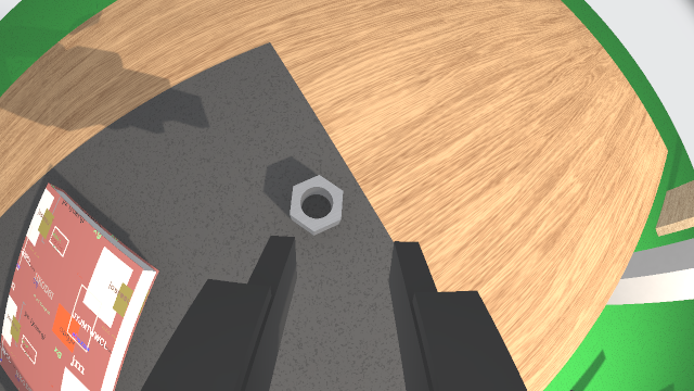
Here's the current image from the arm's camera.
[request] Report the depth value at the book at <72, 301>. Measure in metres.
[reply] 0.162 m
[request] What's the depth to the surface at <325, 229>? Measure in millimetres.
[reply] 232 mm
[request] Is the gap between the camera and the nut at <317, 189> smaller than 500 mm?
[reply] yes
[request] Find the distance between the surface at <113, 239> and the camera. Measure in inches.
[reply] 8.0 in
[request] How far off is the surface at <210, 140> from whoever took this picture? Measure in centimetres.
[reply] 24.5 cm
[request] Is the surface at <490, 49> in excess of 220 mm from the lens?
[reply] yes
